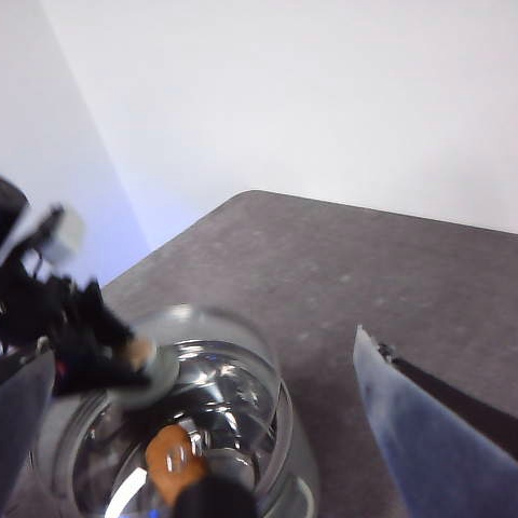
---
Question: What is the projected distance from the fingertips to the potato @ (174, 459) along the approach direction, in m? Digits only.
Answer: 0.254

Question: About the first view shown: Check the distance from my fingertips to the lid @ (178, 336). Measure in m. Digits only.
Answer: 0.409

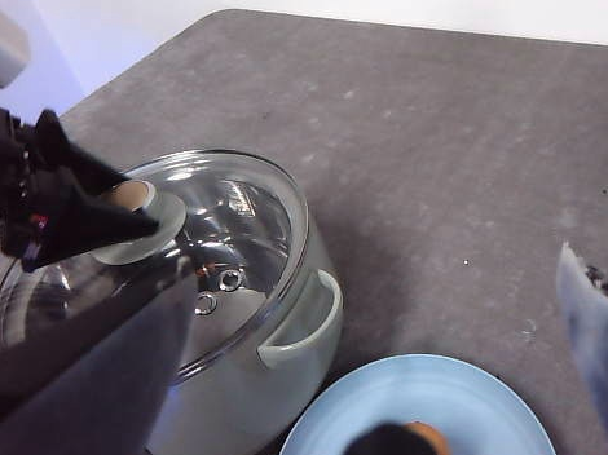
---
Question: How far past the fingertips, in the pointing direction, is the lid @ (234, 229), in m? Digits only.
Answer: 0.365

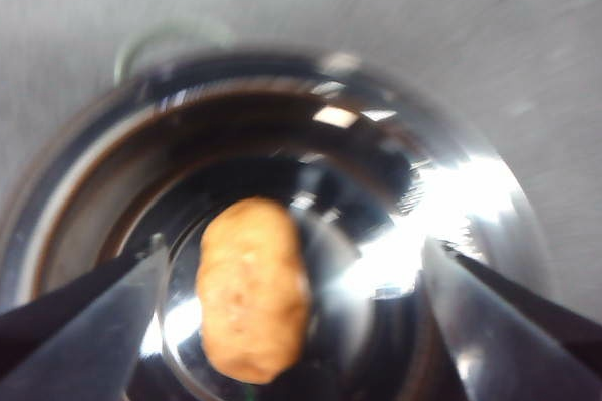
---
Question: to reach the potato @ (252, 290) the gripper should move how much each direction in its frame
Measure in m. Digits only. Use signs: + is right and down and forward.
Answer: (-0.022, 0.066, 0.067)

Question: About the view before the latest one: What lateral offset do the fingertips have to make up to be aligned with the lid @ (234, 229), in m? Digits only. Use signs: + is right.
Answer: -0.133

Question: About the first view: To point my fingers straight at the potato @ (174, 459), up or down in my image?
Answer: down

